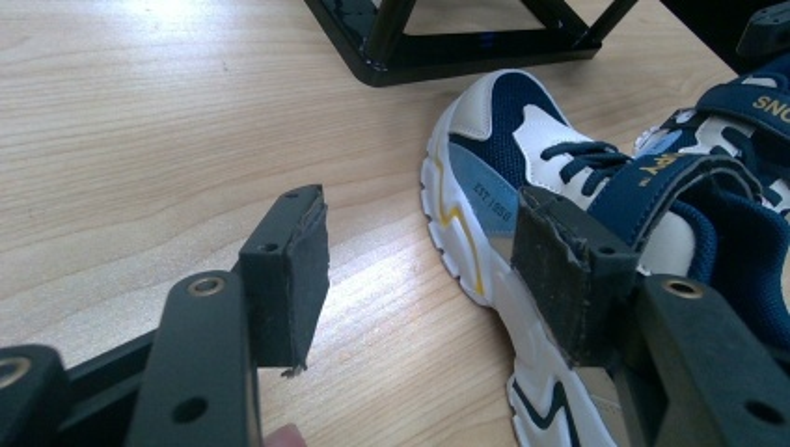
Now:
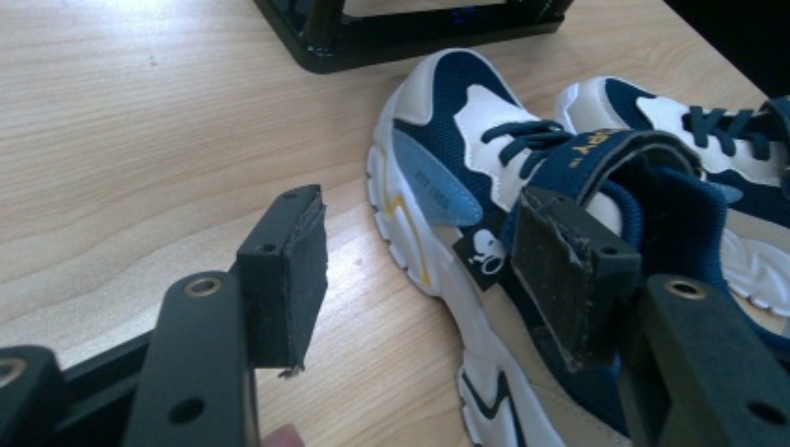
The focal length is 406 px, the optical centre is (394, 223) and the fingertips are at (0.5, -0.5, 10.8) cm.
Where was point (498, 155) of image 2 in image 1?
[559, 172]
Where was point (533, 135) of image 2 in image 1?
[590, 155]
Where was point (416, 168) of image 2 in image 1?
[475, 181]
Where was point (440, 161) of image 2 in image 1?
[501, 175]
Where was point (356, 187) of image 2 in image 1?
[410, 196]
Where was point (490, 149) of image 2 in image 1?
[551, 166]
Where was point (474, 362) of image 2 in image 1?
[527, 371]
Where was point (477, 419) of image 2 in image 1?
[529, 429]
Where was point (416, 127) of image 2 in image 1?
[476, 142]
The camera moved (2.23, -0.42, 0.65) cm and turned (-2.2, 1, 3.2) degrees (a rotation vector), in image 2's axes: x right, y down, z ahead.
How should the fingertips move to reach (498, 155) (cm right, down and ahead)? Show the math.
In image 1: (559, 172)
Lens distortion: small
Corrected for the turn = (559, 172) rotated by (2.2, -1, -3.2) degrees = (548, 148)
Shift in x = 548 − 498 = 50 px
Pixels from centre = 548 − 394 = 154 px
Depth = (focal length × move right − pixels from centre × move ahead) / shift = (406 × 2.23 − 154 × 0.65) / 50 = (905.38 − 100.1) / 50 = 805.28 / 50 = 16.1 cm
Right of the camera = (x − centre x) × depth / focal length = (498 − 394) × 16.1 / 406 = 4.1 cm
Down from the camera = (y − centre y) × depth / focal length = (155 − 223) × 16.1 / 406 = -2.7 cm
Offset = (right, down, depth) − fingertips = (4.1, -2.7, 16.1) − (0.5, -0.5, 10.8) = (3.6, -2.2, 5.3) cm
If I closed now, would that point be between the fingertips? no
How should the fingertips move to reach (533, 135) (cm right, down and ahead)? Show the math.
In image 1: (590, 155)
Lens distortion: small
Corrected for the turn = (590, 155) rotated by (2.2, -1, -3.2) degrees = (578, 129)
Shift in x = 578 − 533 = 45 px
Pixels from centre = 578 − 394 = 184 px
Depth = (focal length × move right − pixels from centre × move ahead) / shift = (406 × 2.23 − 184 × 0.65) / 45 = (905.38 − 119.6) / 45 = 785.78 / 45 = 17.5 cm
Right of the camera = (x − centre x) × depth / focal length = (533 − 394) × 17.5 / 406 = 6.0 cm
Down from the camera = (y − centre y) × depth / focal length = (135 − 223) × 17.5 / 406 = -3.8 cm
Offset = (right, down, depth) − fingertips = (6.0, -3.8, 17.5) − (0.5, -0.5, 10.8) = (5.5, -3.3, 6.7) cm
If I closed now, would that point be between the fingertips? no
